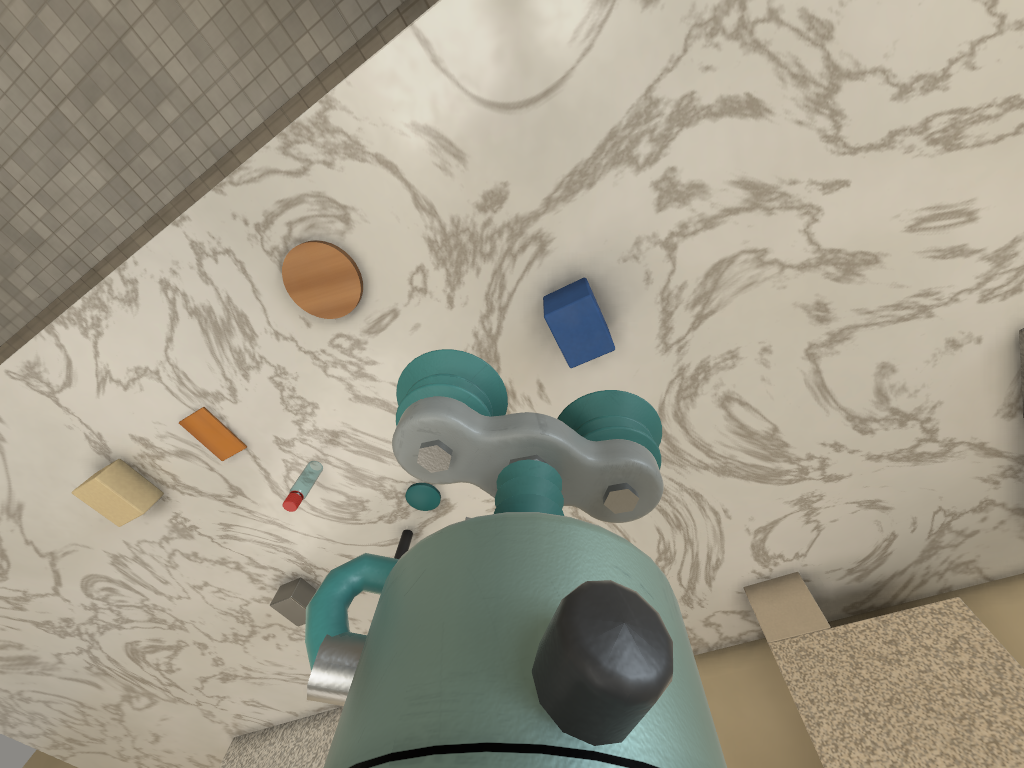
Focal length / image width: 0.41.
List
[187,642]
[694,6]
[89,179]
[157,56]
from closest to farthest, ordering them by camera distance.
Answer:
[694,6] < [187,642] < [157,56] < [89,179]

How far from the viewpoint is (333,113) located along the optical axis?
482 mm

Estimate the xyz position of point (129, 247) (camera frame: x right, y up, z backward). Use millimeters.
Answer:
(-1270, 453, -1476)

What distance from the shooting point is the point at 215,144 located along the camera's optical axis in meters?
1.304

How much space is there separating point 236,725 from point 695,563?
4.367ft

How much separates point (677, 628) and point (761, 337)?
0.616 meters

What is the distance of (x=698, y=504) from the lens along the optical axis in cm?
74.2

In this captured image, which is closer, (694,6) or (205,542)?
(694,6)

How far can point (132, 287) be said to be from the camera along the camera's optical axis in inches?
23.39

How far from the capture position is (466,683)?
1.85 inches

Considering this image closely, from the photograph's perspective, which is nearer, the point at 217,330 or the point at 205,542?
the point at 217,330

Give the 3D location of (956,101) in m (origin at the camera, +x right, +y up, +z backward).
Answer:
(0.451, 0.286, -0.451)

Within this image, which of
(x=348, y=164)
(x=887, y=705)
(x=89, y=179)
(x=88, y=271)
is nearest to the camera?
(x=348, y=164)

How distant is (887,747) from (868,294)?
23.49 inches

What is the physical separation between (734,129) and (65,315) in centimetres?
88.8

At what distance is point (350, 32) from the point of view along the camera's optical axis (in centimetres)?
115.6

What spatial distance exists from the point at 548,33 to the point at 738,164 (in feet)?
0.795

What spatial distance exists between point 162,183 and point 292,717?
1596 millimetres

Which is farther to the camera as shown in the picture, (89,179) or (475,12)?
(89,179)

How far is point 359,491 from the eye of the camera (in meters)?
0.763

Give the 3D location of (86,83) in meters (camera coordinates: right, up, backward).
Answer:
(-1.188, 0.839, -1.241)

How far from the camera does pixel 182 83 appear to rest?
1.231m

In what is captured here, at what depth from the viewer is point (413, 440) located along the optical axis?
0.108 metres
